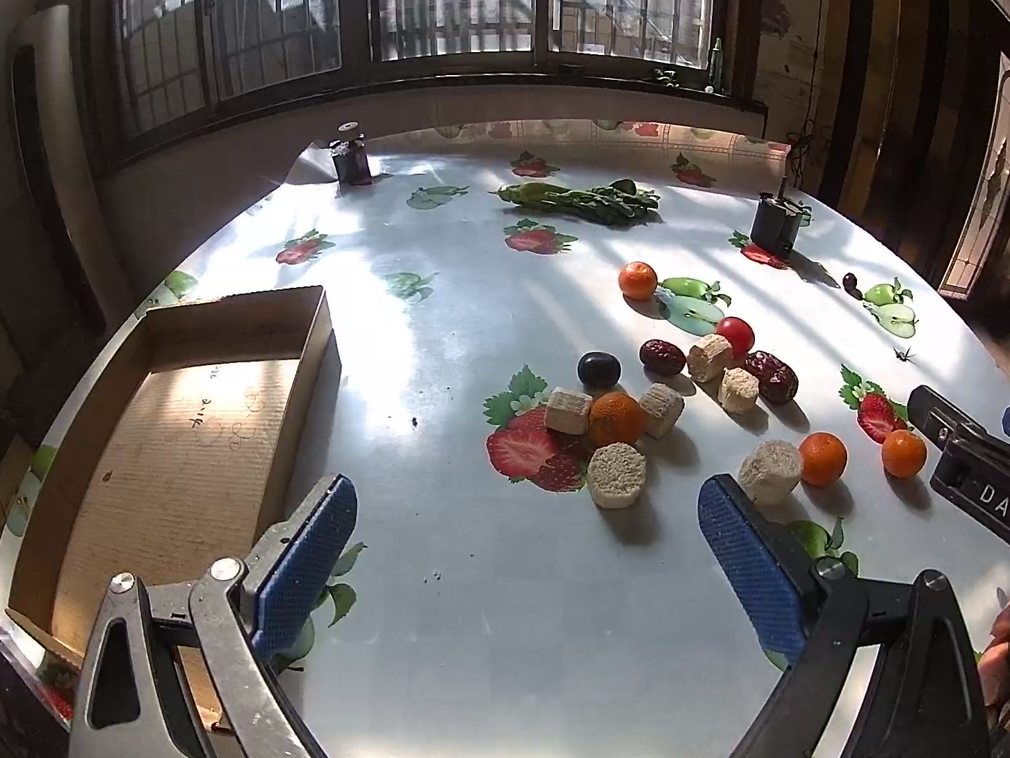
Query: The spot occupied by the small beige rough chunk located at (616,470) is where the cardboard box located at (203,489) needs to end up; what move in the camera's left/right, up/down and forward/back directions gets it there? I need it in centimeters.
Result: right 24.3 centimetres, up 2.5 centimetres, forward 0.6 centimetres
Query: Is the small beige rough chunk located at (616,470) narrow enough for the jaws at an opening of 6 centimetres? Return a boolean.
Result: true
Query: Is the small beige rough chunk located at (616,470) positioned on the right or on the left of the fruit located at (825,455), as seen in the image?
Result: left
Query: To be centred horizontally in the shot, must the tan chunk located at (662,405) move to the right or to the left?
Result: left
